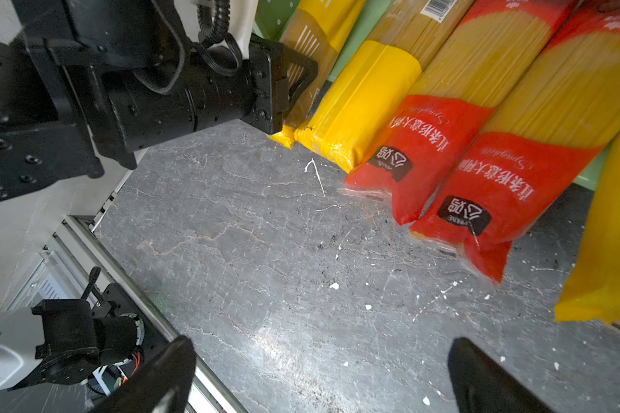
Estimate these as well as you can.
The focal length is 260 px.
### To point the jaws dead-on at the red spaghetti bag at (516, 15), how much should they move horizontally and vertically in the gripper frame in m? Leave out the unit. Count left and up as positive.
(-0.175, +0.122)

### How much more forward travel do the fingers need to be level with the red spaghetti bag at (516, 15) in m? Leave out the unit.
0.226

